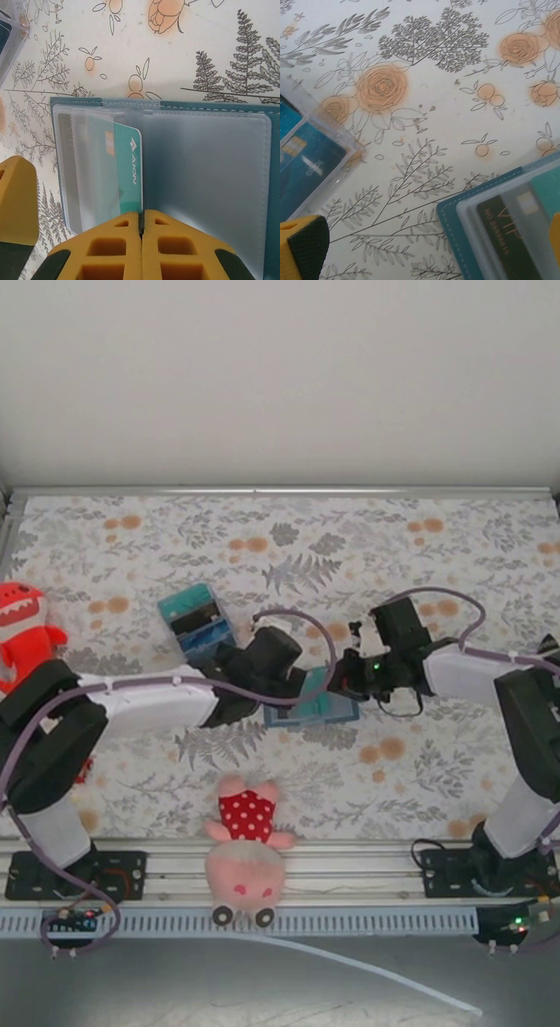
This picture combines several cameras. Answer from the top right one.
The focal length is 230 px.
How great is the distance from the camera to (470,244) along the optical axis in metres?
0.13

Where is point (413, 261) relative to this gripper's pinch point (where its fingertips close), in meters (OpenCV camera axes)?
(-0.011, 0.038, 0.044)

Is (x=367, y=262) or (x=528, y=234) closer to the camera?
(x=528, y=234)

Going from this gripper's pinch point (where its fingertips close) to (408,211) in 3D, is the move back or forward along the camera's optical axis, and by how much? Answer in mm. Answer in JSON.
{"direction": "forward", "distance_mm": 54}

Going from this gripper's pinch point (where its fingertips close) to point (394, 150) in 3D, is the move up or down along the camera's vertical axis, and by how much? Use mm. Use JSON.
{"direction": "up", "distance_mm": 27}

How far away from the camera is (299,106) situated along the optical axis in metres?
0.14

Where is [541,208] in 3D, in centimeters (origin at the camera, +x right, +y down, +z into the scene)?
(6.7, 3.8, 12.2)

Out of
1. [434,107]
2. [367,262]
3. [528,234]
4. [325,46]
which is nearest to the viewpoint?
[528,234]

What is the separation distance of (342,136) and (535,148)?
12.9 cm

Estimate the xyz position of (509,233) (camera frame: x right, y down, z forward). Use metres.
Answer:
(0.049, 0.051, 0.122)

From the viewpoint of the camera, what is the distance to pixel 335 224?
15.4cm

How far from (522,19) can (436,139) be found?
114 mm

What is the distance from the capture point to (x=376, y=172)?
0.519 ft

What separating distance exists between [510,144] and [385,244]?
0.10 m

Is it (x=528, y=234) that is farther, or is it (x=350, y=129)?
(x=350, y=129)

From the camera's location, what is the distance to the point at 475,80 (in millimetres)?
163

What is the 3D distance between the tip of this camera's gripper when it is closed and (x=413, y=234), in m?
0.06

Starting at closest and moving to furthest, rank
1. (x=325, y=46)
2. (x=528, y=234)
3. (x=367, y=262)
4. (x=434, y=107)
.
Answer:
(x=528, y=234)
(x=367, y=262)
(x=434, y=107)
(x=325, y=46)

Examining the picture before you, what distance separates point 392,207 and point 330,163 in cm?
4.9

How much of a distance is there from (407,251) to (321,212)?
64mm

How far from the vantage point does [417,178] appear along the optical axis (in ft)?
0.50

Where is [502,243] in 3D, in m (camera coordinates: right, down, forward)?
(0.044, 0.056, 0.121)

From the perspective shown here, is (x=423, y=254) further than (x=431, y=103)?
No

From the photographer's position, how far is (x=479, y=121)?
15.4 cm

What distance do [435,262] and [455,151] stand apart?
2.71 inches

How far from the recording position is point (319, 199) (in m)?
0.16

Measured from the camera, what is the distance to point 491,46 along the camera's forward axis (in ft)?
0.55
